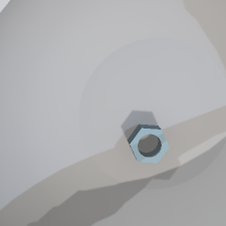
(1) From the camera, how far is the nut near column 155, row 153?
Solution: About 27.3 cm.
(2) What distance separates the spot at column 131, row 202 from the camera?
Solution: About 27.9 cm.
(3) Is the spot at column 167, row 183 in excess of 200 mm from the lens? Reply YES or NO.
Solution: YES.
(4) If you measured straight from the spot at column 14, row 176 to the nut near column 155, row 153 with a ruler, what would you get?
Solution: About 5.4 cm.
